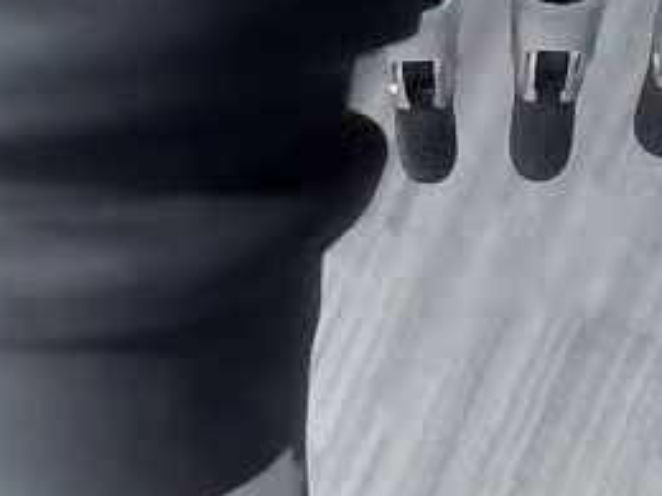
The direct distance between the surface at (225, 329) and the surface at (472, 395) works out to 87.7 centimetres.
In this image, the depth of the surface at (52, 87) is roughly 4.5 centimetres.
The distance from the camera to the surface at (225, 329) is 5.0 centimetres.
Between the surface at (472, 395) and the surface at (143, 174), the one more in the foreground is the surface at (143, 174).
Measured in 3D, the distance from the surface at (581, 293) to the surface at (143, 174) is 83.0 centimetres.
